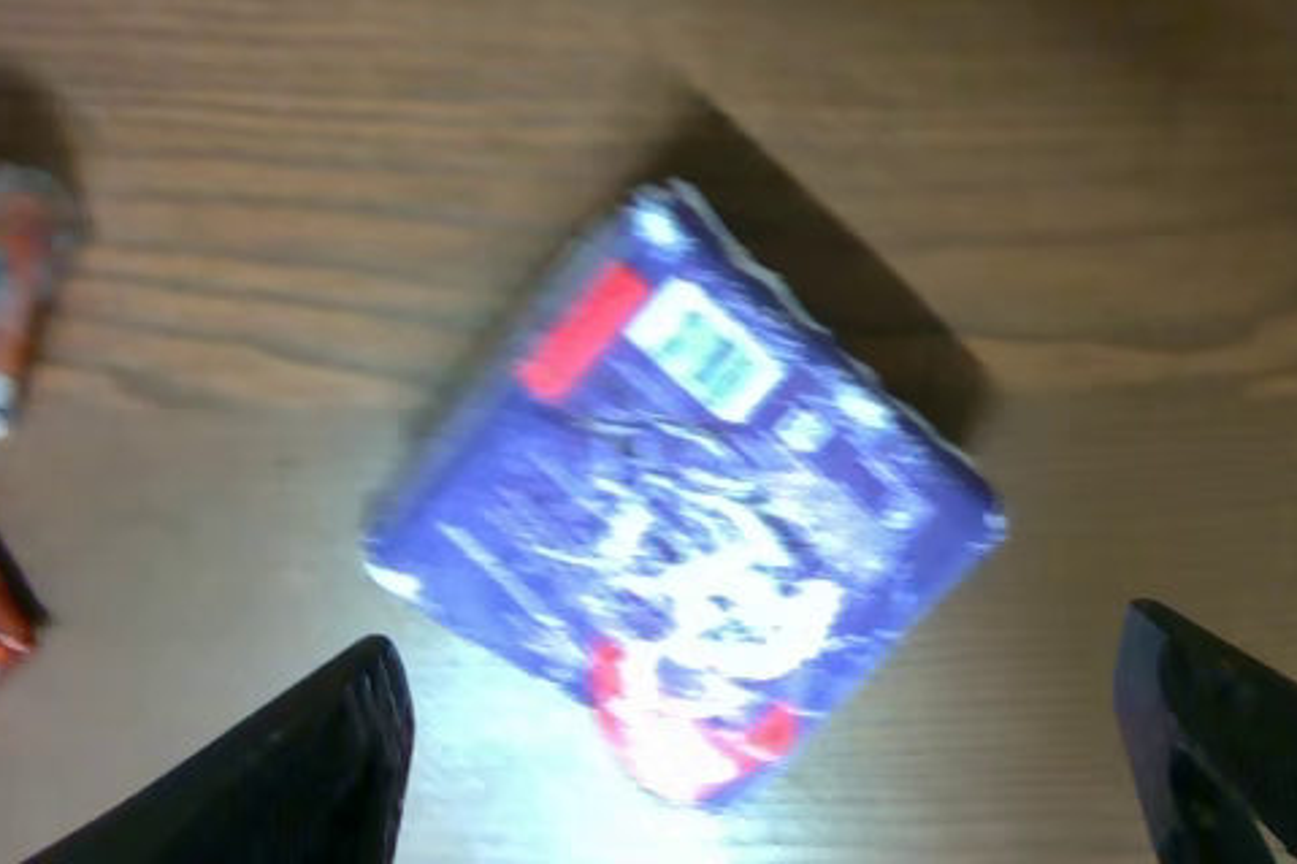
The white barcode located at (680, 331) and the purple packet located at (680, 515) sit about 1.8 inches from each other.
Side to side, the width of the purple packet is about 4.9 inches.
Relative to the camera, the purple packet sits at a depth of 8.5 inches.
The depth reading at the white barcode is 8.4 inches.
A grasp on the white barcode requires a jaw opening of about 0.8 inches.
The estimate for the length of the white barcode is 1.4 inches.
